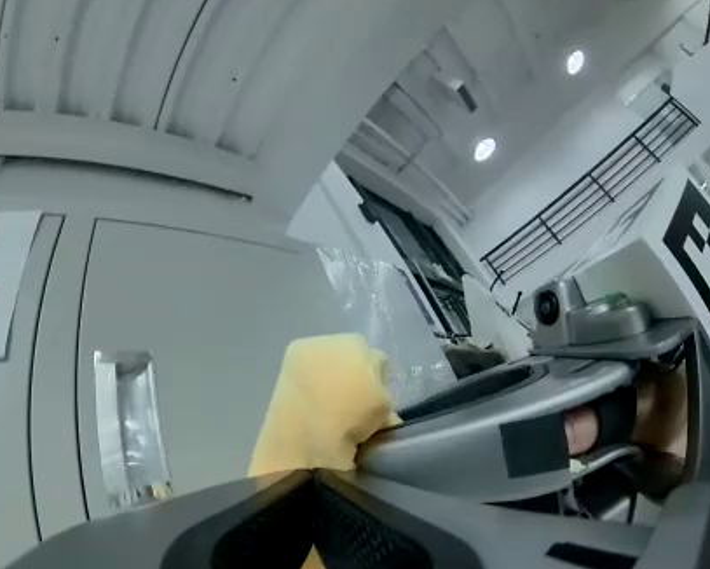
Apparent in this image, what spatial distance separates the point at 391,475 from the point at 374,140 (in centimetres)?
458.4

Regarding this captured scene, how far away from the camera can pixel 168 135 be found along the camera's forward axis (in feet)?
3.190

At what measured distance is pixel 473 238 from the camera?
6.390 metres

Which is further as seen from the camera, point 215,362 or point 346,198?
point 346,198

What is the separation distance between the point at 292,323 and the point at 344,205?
1949 mm

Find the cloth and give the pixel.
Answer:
(318, 395)

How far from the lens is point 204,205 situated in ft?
3.370

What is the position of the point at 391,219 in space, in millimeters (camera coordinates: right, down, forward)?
(632, -1127, 4634)

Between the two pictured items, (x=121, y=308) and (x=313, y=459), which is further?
(x=121, y=308)

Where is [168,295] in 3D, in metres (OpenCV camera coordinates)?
(-0.163, 0.004, 0.199)

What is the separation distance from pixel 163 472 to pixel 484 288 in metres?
1.205

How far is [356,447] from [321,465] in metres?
0.017

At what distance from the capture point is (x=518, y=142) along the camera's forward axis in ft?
17.601

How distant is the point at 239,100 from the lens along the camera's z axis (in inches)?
41.31

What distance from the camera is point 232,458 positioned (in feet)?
0.491

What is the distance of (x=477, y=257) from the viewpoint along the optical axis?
6.207 m

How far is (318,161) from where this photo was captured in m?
1.214

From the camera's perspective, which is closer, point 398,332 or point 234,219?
point 398,332
